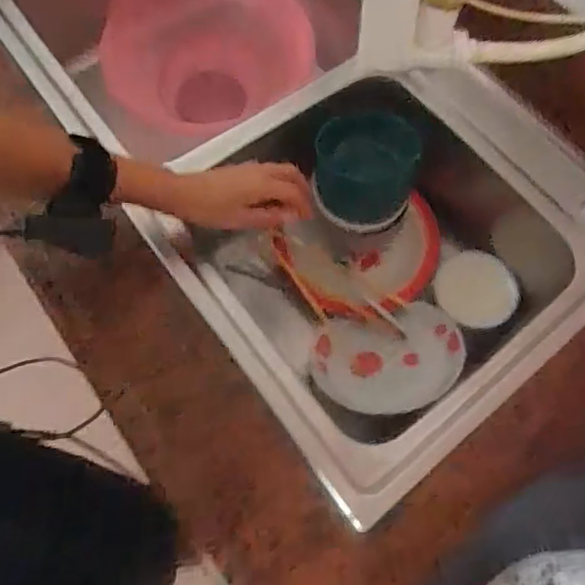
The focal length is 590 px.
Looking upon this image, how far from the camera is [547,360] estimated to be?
0.552 metres

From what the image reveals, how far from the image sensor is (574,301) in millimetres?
577

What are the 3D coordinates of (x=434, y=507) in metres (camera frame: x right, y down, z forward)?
(0.117, 0.172, 0.504)

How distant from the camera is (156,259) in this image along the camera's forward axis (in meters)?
0.570

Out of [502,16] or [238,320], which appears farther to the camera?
[502,16]

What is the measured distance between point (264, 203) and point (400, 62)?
7.71 inches

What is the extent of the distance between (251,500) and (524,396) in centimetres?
25.6

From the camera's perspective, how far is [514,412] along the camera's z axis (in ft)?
1.753

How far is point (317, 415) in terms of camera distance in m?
0.545

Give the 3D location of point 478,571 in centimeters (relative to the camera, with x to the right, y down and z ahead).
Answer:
(14.4, 21.1, 47.9)

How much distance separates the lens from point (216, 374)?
557 millimetres

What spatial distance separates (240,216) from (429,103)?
277mm

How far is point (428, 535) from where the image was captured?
0.494 meters

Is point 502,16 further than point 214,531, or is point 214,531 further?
point 502,16

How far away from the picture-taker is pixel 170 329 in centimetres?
56.4

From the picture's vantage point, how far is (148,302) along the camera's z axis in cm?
56.6

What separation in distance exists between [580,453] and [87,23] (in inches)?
40.57

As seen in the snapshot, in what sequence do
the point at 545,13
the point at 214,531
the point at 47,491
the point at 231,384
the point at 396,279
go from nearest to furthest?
the point at 214,531
the point at 231,384
the point at 545,13
the point at 47,491
the point at 396,279

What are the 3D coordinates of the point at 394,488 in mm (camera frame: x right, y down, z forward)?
(86, 159, 513)

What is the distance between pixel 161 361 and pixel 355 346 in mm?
257

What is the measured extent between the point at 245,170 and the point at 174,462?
0.270 metres

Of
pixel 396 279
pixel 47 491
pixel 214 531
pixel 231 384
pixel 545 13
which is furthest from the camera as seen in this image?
pixel 396 279

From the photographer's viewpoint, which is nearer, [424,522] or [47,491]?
[424,522]
